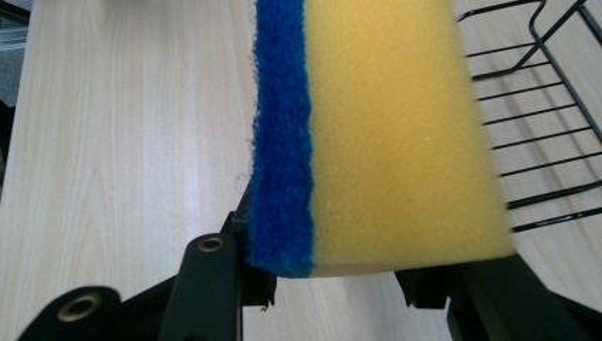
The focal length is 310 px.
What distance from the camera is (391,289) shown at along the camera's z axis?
0.200 meters

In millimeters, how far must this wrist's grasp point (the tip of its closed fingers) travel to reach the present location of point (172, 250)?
149

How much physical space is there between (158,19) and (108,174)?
15.6 cm

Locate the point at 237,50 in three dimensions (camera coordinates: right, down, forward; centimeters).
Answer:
(-5.6, -10.6, 27.3)

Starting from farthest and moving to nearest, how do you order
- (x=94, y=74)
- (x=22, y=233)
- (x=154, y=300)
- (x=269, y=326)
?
1. (x=94, y=74)
2. (x=22, y=233)
3. (x=269, y=326)
4. (x=154, y=300)

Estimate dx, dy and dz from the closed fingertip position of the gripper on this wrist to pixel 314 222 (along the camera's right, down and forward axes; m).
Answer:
(-0.006, 0.002, -0.060)

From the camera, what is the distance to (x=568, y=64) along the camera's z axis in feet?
0.840

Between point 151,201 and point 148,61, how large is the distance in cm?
13.0

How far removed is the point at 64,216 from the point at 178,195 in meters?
0.084

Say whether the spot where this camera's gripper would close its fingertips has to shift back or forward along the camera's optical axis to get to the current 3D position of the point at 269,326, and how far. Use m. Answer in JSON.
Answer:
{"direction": "forward", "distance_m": 0.082}

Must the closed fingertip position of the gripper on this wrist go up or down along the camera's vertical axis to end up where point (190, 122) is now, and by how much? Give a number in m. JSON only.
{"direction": "up", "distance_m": 0.045}

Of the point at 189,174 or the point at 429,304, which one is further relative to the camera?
the point at 189,174

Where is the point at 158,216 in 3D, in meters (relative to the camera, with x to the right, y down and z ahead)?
(-0.103, 0.034, 0.222)

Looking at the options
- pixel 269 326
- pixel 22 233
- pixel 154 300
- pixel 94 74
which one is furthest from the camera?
pixel 94 74

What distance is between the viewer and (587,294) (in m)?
0.196

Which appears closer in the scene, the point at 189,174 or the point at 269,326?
the point at 269,326

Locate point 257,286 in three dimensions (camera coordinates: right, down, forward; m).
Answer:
(-0.010, 0.028, 0.075)

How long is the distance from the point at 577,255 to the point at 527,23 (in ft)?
0.648

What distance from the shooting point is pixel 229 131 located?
0.244 metres

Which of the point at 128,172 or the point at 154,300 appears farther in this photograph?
the point at 128,172

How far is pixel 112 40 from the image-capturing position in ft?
0.930

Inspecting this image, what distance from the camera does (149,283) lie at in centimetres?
20.6

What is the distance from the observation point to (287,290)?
202 mm

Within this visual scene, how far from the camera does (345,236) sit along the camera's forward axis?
2.07 inches

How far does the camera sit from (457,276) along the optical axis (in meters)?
0.066

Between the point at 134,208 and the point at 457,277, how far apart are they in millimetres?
223

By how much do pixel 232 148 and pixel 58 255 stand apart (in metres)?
0.142
